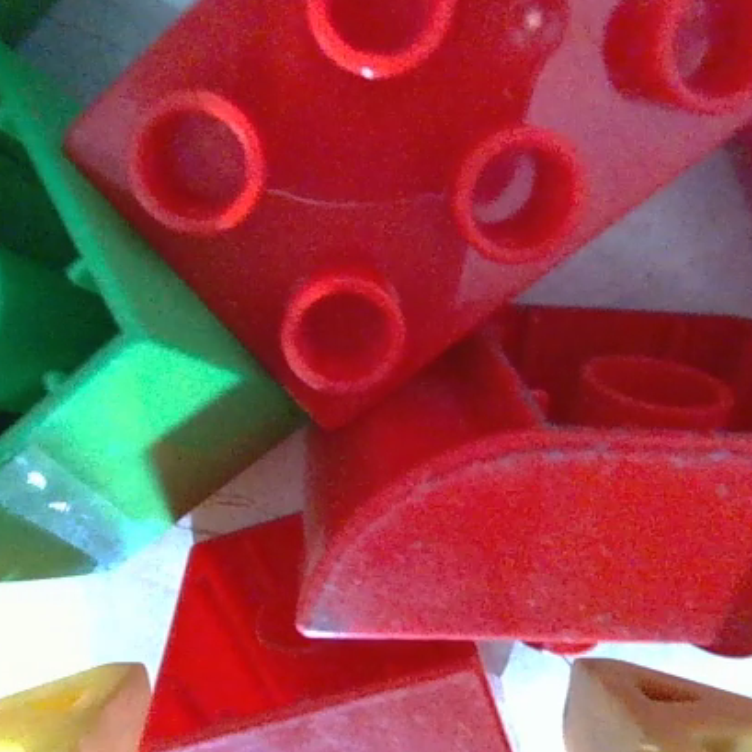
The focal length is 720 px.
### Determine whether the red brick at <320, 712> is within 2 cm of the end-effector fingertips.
No.

